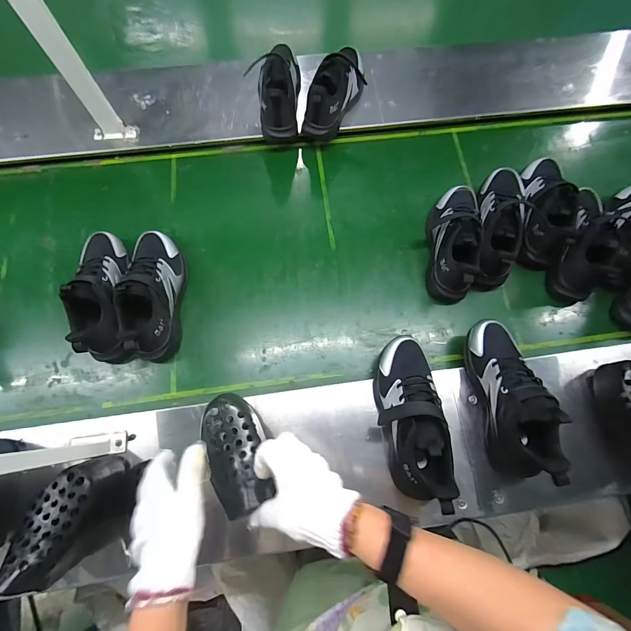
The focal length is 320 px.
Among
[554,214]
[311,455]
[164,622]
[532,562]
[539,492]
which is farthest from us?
[532,562]

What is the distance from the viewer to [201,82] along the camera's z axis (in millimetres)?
762

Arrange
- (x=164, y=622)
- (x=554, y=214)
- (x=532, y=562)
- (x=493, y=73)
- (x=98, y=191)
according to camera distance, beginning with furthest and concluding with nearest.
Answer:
(x=532, y=562) → (x=493, y=73) → (x=98, y=191) → (x=554, y=214) → (x=164, y=622)

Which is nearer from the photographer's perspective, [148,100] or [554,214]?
[554,214]

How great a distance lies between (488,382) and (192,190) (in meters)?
0.697

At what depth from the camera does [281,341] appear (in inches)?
23.83

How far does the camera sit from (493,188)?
2.095 ft

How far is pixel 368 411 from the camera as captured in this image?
0.551m

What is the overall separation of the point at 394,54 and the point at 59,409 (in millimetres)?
1063

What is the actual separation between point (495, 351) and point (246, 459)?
0.419m

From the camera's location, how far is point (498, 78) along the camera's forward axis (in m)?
0.794

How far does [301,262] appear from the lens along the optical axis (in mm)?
651

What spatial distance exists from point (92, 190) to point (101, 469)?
57.6cm

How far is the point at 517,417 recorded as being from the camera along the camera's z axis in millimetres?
455

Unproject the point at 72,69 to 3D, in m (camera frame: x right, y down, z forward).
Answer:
(-0.438, -0.442, 0.570)

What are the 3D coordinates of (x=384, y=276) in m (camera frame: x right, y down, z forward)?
(0.142, -0.081, 0.652)

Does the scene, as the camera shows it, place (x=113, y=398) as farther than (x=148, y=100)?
No

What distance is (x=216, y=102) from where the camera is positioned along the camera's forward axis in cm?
74.7

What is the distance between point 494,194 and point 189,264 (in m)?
0.622

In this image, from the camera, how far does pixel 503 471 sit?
1.661 ft

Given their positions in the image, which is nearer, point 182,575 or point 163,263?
point 182,575

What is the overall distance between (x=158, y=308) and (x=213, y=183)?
12.76 inches

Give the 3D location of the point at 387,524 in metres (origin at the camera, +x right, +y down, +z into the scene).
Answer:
(0.072, 0.208, 0.315)
